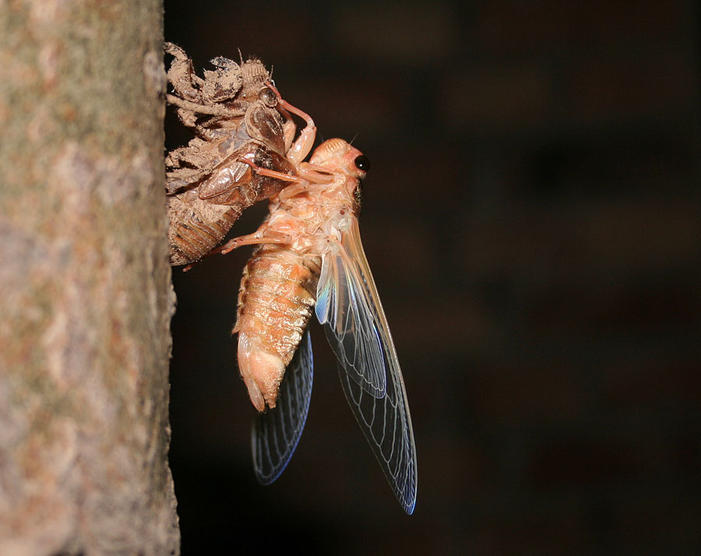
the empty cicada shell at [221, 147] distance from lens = 0.14 m
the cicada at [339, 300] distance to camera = 0.16 m
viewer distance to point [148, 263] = 0.10 m
